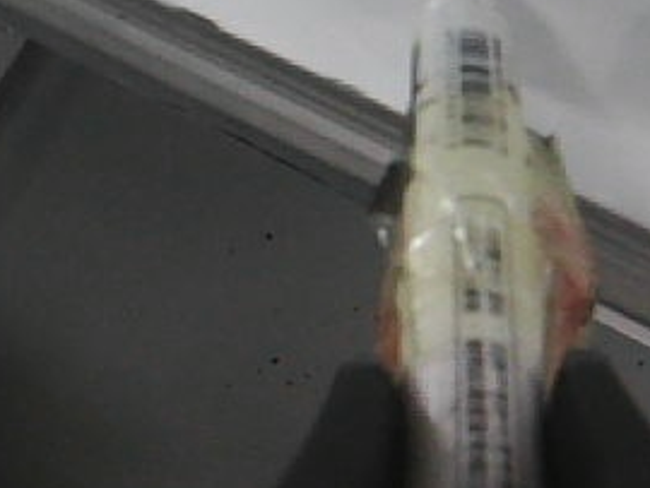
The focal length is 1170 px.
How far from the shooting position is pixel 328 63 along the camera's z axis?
210 mm

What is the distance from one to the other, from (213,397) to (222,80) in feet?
2.918

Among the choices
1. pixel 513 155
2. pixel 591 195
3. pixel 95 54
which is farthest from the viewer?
pixel 95 54

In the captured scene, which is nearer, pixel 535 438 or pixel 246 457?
pixel 535 438

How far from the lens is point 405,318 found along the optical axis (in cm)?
11.9

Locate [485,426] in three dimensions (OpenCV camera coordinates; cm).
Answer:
(1.4, 1.6, 10.5)

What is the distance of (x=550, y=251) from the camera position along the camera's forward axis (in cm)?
12.8

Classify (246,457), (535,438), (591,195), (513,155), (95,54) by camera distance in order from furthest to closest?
1. (246,457)
2. (95,54)
3. (591,195)
4. (513,155)
5. (535,438)

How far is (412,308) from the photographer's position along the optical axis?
4.69 inches

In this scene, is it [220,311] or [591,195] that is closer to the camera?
[591,195]

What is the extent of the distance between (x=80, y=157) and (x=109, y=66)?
0.958 m

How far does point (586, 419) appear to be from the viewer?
0.325 ft

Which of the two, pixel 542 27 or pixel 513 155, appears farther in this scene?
pixel 542 27

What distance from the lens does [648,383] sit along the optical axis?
989 mm

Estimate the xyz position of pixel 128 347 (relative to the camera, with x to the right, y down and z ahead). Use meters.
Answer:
(-0.177, 0.093, 1.133)

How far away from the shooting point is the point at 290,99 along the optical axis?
22.1cm

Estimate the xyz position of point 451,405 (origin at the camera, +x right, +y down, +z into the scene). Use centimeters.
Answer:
(1.1, 1.4, 10.7)

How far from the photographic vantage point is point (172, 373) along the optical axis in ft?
3.660

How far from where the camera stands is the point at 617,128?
179mm

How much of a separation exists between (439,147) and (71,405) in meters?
1.044

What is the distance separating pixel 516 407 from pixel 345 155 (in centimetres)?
11.9

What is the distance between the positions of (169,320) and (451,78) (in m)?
1.000

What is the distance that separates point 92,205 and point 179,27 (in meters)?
0.964
